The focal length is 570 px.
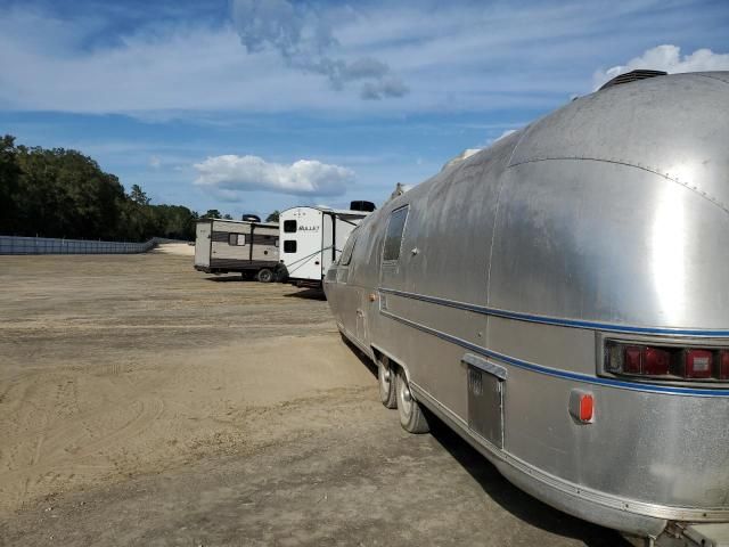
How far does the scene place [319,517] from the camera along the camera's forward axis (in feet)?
12.9

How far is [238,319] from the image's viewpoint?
14070mm

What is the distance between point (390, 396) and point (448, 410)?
7.58 feet

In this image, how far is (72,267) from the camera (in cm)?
3472

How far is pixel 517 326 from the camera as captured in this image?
310cm

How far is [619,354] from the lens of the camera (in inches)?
102

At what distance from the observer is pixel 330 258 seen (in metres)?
19.1

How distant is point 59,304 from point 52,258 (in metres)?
33.3

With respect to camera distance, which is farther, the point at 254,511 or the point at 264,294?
the point at 264,294

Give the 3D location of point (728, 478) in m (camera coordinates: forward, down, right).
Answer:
(2.51, 0.90, 1.60)

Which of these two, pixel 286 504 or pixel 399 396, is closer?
pixel 286 504

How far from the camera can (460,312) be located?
377 centimetres

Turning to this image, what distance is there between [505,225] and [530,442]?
4.00 feet

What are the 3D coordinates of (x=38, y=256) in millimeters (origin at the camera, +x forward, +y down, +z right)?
(45469, -1317, -26026)

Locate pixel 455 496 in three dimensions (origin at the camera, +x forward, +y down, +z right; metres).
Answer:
(4.25, 1.66, 0.68)

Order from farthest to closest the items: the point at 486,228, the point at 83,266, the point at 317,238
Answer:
the point at 83,266 → the point at 317,238 → the point at 486,228

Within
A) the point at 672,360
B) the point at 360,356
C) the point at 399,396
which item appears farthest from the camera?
the point at 360,356

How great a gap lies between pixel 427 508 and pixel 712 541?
1981 mm

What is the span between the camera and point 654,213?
2605mm

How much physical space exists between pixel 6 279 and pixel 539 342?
87.3ft

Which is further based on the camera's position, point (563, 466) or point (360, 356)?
point (360, 356)

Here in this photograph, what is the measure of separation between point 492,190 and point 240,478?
3006mm

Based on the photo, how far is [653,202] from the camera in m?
2.62
